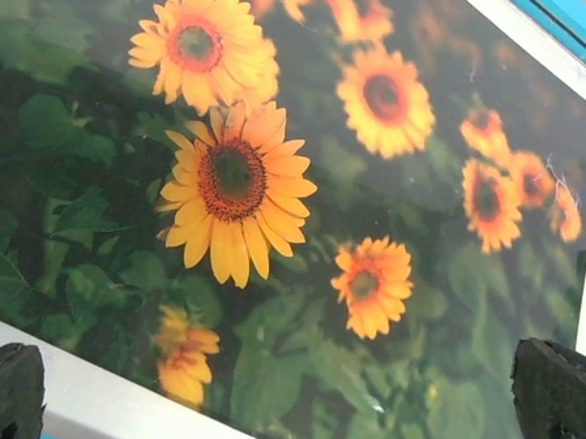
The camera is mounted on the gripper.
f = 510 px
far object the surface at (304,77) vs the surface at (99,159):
The surface at (304,77).
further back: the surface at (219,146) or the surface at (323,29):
The surface at (323,29).
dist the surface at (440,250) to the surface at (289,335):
89 millimetres.
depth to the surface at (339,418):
201 millimetres.
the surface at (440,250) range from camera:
243 millimetres.
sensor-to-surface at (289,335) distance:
198 millimetres.
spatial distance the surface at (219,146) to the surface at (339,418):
116 millimetres.
